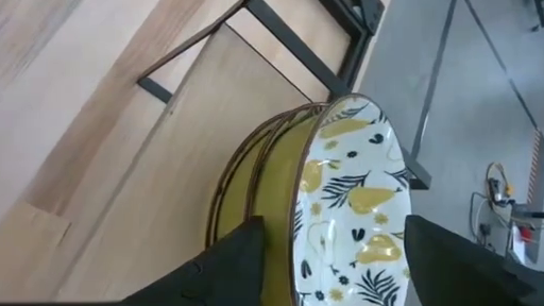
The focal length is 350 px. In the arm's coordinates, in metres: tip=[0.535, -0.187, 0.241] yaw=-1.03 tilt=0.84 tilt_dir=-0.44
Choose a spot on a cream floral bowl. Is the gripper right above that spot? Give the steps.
Cream floral bowl: at (351, 204)
Where the gripper would land: (191, 211)
Gap right in the image ≈ 0.065 m
Gap up in the image ≈ 0.004 m
Image right, in the arm's axes = (cos(yaw), sin(yaw)) = (cos(-1.03), sin(-1.03)) = (0.515, -0.857)
Image up, in the arm's axes = (-sin(yaw), cos(yaw)) = (0.857, 0.515)
Move = gap right · image right + gap up · image up = 0.065 · (0.515, -0.857) + 0.004 · (0.857, 0.515) = (0.037, -0.054) m
New position = tip + move = (0.535, -0.187) + (0.037, -0.054) = (0.572, -0.241) m
Length of the move = √(0.037² + (-0.054)²) = 0.065 m
Lined up (within 0.02 m)? 0.065 ≥ 0.02, so no
